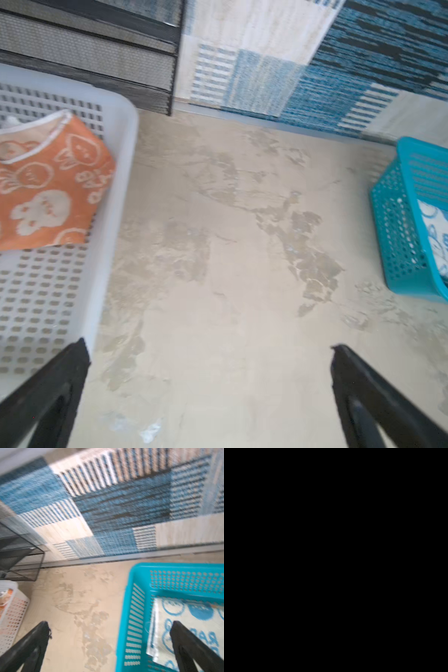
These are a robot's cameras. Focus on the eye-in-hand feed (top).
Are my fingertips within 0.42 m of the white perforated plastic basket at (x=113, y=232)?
yes
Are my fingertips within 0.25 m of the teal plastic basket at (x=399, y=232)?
no
